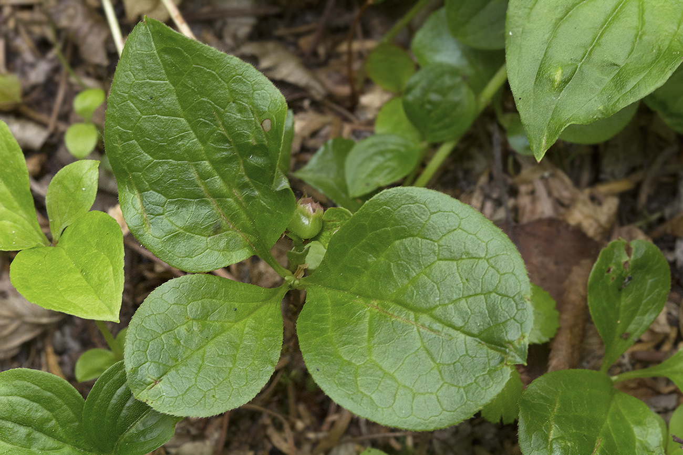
camera-nearest of the plant stem located at column 451, row 144 and the small green bud located at column 307, row 218: the small green bud
camera depth of the green plant sprout located at column 84, row 128: 18.7 cm
the green leaf located at column 197, row 152 aperture needed: 3.7 cm
the dry brown leaf located at column 284, row 66 z-depth: 20.7 cm
depth at the green leaf located at column 197, row 152: 13.6 cm
the green leaf located at column 197, row 152 len: 5.3 cm
